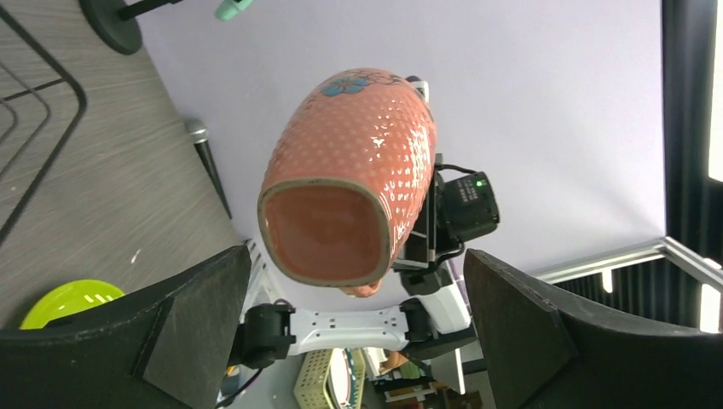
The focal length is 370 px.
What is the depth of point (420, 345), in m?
0.594
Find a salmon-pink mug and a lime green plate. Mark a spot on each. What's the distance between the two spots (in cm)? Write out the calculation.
Salmon-pink mug: at (344, 187), depth ≈ 11.9 cm
Lime green plate: at (81, 294), depth ≈ 39.7 cm
Offset across the image ≈ 31.8 cm
Depth offset = 39.7 − 11.9 = 27.8 cm
Straight-line distance = √(offset across the image² + depth offset²) = √(31.8² + 27.8²) = 42.2 cm
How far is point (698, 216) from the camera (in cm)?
235.1
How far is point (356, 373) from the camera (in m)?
1.081
